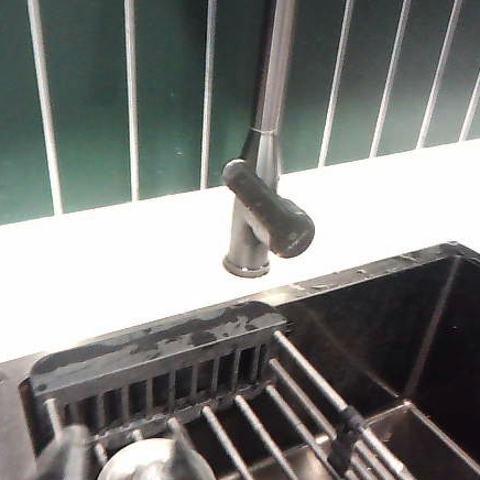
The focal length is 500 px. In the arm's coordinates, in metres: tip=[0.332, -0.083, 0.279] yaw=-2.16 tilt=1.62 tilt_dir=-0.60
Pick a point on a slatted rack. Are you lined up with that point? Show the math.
Slatted rack: at (250, 414)
Spot straight below the gripper: below the image
Gap right in the image ~ 0.062 m
Gap up in the image ~ 0.252 m
Image right, in the arm's axes = (cos(yaw), sin(yaw)) = (cos(-2.16), sin(-2.16)) = (-0.556, -0.831)
Image up, in the arm's axes = (-sin(yaw), cos(yaw)) = (0.831, -0.556)
Move = gap right * image right + gap up * image up = 0.062 * (-0.556, -0.831) + 0.252 * (0.831, -0.556) = (0.175, -0.192) m
New position = tip + move = (0.332, -0.083) + (0.175, -0.192) = (0.507, -0.275) m
Length of the move = sqrt(0.175**2 + (-0.192)**2) = 0.260 m
Lined up (within 0.02 m)? 0.260 >= 0.02, so no
